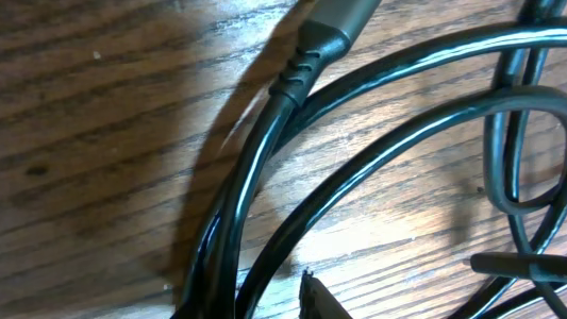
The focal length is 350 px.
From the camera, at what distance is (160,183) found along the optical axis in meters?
0.078

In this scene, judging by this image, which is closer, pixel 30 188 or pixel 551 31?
pixel 30 188

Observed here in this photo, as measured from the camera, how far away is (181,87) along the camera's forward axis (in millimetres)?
73

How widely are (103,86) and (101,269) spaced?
1.73 inches

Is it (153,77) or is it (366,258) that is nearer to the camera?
(153,77)

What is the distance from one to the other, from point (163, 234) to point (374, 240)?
6.5 centimetres

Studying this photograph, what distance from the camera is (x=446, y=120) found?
0.088 metres

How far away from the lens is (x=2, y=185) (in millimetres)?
67

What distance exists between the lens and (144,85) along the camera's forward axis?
7.0cm

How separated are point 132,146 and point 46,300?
44mm

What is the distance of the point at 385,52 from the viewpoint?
88 millimetres

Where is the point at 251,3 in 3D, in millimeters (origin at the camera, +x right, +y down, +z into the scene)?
(-7, -33, 73)

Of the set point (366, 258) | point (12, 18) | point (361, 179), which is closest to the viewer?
point (12, 18)

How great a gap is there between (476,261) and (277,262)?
78 millimetres

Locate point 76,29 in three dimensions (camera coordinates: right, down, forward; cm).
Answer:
(-3.9, -2.4, 6.3)

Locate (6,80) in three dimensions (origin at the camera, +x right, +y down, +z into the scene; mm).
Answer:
(-51, -15, 61)

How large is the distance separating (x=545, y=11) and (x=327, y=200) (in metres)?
0.077

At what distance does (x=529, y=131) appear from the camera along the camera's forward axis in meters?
0.118

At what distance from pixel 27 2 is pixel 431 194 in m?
0.113

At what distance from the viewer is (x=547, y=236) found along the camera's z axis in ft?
0.429

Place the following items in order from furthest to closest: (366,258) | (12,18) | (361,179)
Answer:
(366,258)
(361,179)
(12,18)

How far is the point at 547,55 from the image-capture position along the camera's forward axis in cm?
10.9

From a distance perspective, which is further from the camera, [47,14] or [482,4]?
[482,4]
